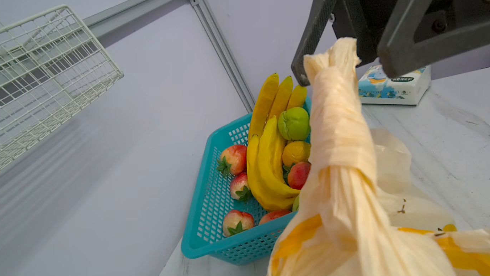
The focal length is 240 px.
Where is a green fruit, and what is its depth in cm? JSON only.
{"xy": [293, 124], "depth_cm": 47.9}
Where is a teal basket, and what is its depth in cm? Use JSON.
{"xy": [210, 210], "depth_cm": 44.7}
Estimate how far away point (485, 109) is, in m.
0.45
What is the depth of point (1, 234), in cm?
32.5
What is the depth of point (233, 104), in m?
0.79
